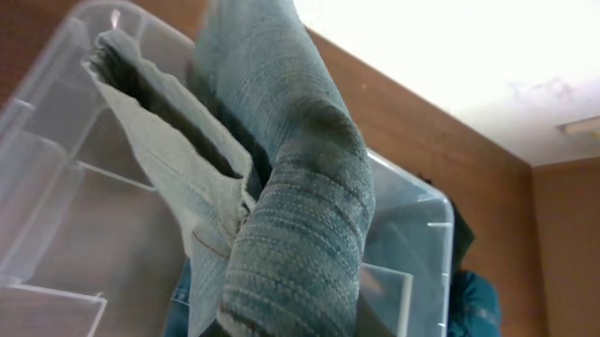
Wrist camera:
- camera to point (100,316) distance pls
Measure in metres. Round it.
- Estimated at 0.26 m.
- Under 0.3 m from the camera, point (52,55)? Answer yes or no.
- yes
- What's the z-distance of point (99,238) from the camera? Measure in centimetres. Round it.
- It's 27 cm away.
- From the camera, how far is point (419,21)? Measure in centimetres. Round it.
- The depth is 43 cm.
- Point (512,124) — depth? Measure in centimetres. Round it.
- About 66 cm from the camera.
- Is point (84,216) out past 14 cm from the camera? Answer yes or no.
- yes
